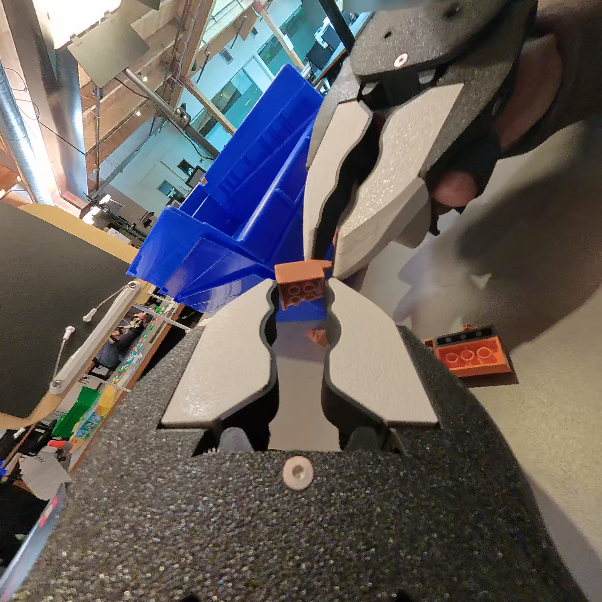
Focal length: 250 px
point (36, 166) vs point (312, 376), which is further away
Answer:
Point (36, 166)
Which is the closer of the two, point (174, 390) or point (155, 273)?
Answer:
Point (174, 390)
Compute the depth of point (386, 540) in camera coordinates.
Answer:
About 0.041 m
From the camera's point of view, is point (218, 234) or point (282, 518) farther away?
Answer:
Point (218, 234)
